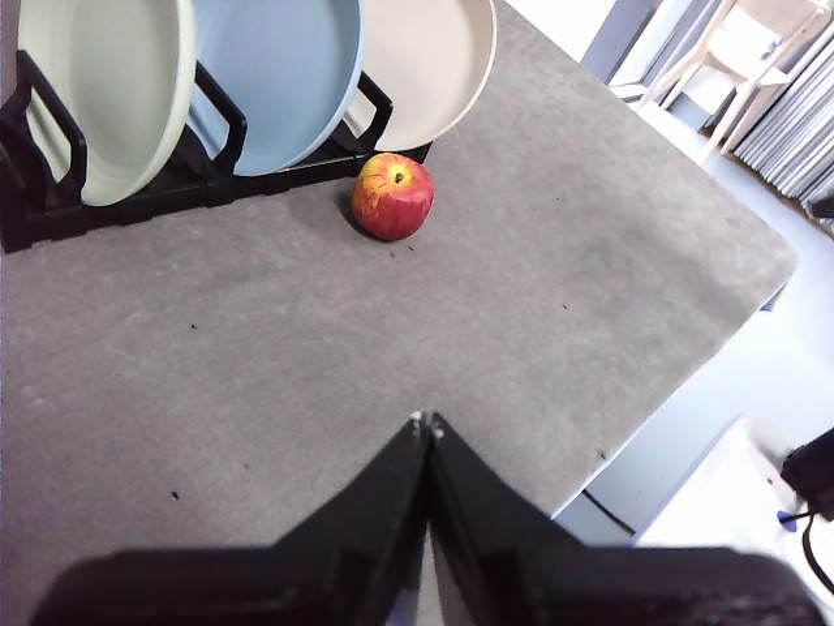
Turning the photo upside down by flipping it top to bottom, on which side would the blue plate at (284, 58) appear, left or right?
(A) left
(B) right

(A) left

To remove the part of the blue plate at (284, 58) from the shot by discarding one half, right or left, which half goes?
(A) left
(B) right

(A) left

